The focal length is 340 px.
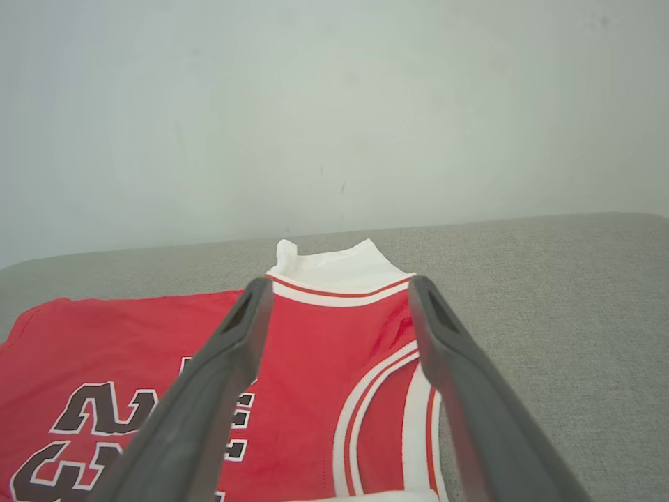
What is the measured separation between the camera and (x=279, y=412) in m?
0.227

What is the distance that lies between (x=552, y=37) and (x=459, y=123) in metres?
0.155

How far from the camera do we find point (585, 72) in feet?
1.441

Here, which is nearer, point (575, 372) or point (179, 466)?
point (179, 466)

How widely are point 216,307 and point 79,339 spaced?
5.32 inches

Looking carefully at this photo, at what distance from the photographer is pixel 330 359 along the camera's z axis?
0.255 metres

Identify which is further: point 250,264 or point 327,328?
point 250,264

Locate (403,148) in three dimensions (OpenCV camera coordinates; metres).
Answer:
(0.109, -0.163, 0.538)

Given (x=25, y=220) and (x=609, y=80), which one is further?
(x=25, y=220)

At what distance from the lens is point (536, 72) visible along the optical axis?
17.74 inches

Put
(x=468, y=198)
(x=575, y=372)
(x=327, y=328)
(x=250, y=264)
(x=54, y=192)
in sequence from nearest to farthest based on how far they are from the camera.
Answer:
1. (x=575, y=372)
2. (x=327, y=328)
3. (x=250, y=264)
4. (x=468, y=198)
5. (x=54, y=192)

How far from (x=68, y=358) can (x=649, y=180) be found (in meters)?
0.784

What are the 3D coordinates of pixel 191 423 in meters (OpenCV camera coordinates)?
(-0.026, 0.032, 0.064)

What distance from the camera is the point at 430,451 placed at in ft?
0.627

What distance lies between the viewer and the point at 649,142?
0.471 m

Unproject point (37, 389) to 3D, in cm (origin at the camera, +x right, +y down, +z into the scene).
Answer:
(-24.8, 11.5, 28.4)

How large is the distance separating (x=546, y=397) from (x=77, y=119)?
2.533 ft

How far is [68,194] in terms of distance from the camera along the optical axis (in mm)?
689

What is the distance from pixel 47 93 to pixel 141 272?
418mm

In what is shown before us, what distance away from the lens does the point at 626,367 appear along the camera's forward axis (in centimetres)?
21.6

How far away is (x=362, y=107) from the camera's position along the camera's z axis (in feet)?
1.686

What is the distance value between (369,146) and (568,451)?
1.525 feet

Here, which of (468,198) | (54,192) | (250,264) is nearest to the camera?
(250,264)
